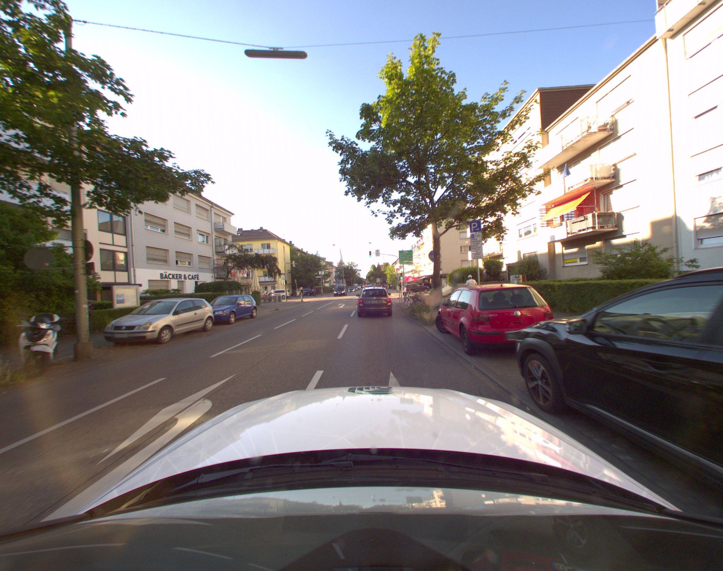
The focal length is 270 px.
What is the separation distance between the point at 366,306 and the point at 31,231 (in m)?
12.8

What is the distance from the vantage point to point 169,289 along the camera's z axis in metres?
25.2

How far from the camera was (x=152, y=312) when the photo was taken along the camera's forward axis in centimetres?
936

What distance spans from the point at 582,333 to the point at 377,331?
6810mm

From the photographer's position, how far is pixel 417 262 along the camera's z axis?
244ft

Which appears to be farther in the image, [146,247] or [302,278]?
[302,278]

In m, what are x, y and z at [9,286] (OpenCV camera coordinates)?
(-12.73, 0.08, 9.64)

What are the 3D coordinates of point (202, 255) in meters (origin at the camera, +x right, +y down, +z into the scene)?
(-18.47, -3.14, 30.44)

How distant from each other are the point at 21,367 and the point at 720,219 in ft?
74.6

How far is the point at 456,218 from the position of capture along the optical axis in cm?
1152

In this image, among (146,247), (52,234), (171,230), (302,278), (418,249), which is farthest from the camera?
(418,249)

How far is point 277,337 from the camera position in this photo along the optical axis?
8.52m

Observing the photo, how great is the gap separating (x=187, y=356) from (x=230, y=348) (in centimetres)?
99

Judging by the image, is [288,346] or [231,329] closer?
[288,346]

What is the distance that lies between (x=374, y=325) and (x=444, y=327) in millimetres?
3001

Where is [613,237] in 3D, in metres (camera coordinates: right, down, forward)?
(14.55, -2.71, 15.96)

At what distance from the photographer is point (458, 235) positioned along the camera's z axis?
174 ft

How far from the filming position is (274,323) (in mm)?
12554

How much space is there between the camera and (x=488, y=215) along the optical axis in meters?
10.5

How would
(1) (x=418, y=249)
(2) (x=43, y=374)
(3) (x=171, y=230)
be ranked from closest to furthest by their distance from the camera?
(2) (x=43, y=374) → (3) (x=171, y=230) → (1) (x=418, y=249)

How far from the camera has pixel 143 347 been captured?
849 centimetres

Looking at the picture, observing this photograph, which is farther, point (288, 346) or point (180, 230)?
point (180, 230)

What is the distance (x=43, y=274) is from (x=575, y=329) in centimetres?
1357
